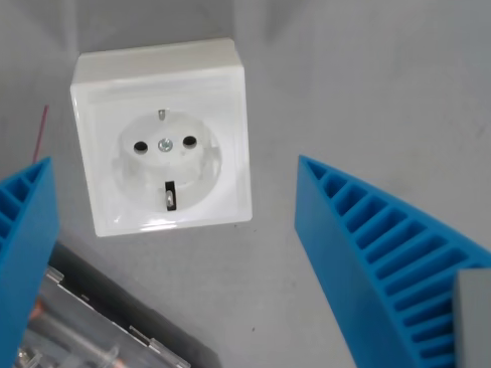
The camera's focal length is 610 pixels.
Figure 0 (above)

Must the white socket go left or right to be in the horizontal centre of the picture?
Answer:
right
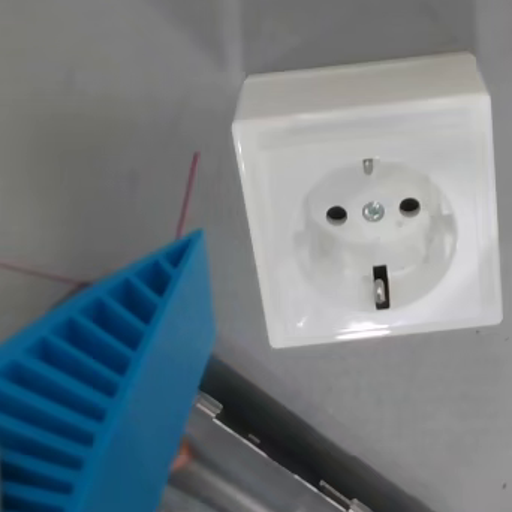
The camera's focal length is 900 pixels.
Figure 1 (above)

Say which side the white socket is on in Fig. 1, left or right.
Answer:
right
